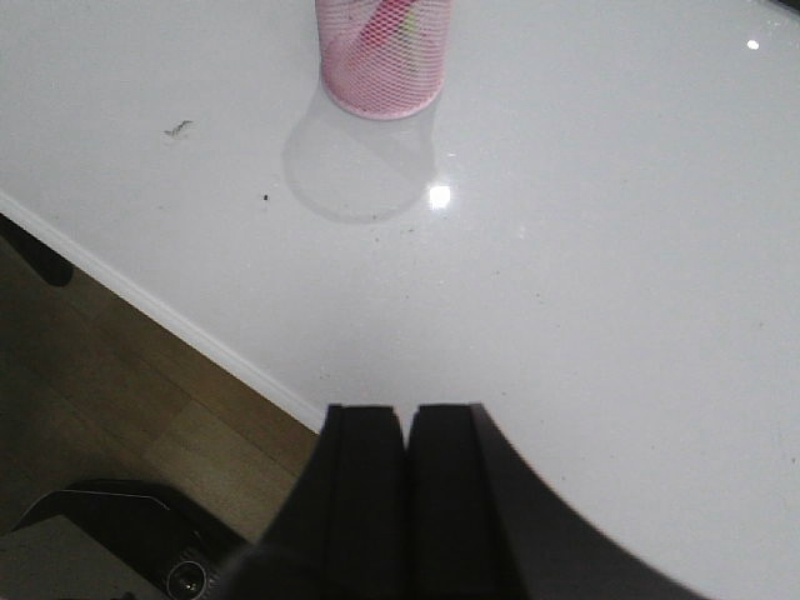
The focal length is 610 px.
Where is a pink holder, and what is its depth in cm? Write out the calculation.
Position in the image: (381, 46)
Endpoints: (321, 60), (443, 60)
Apparent size = 443 - 321 = 122 px
Real size: about 7.3 cm
Depth = focal length * real size / apparent size = 610 * 7.3 / 122 = 36.5 cm
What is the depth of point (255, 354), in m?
0.322
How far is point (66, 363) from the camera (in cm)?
111.1
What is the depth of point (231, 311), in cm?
33.2
